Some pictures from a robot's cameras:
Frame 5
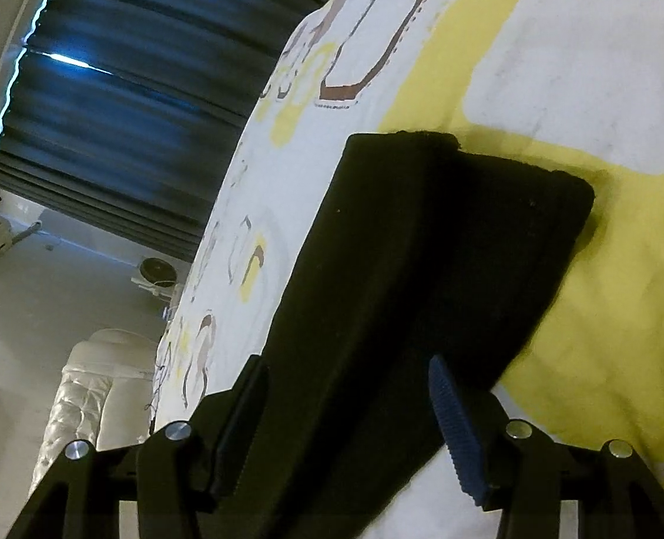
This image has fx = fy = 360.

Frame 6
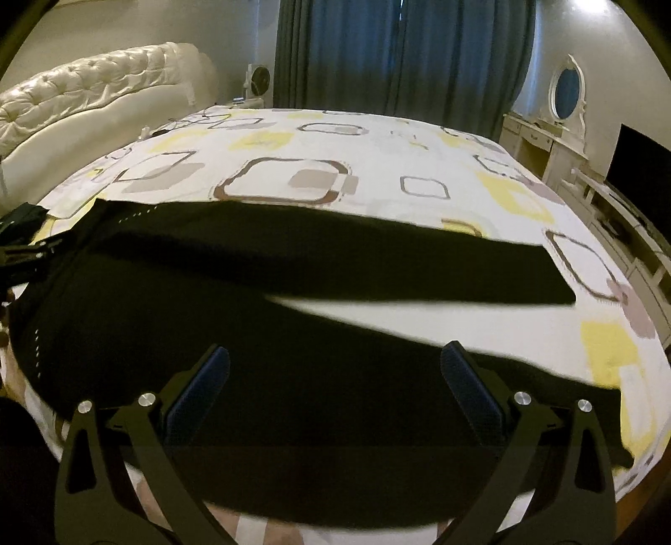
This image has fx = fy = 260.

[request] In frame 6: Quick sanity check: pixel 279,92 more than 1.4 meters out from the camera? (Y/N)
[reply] Y
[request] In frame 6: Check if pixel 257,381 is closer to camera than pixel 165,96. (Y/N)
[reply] Y
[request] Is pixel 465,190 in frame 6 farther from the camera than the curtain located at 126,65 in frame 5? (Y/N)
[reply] N
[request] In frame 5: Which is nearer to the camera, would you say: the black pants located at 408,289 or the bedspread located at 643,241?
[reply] the bedspread
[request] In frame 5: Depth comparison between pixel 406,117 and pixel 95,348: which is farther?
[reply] pixel 95,348
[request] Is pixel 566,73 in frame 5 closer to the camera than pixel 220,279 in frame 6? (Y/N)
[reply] Y
